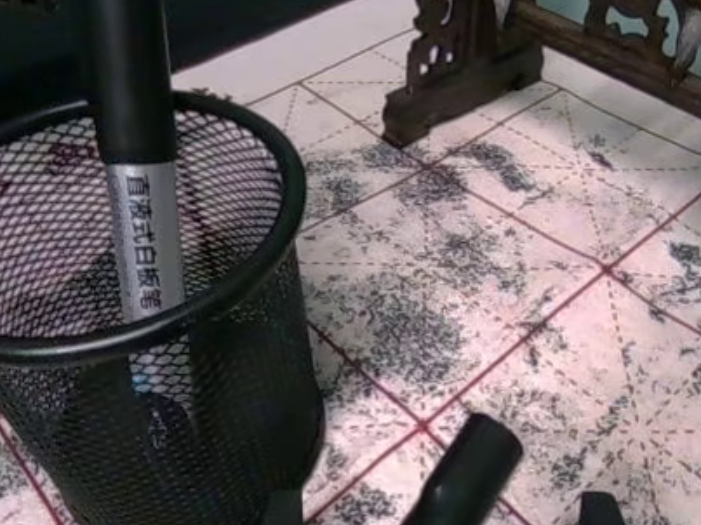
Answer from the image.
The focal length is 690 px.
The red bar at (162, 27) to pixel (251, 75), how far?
I can't spot any red bar.
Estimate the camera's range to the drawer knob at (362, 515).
This photo doesn't show any drawer knob.
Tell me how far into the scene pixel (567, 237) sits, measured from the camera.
The depth is 28 cm.
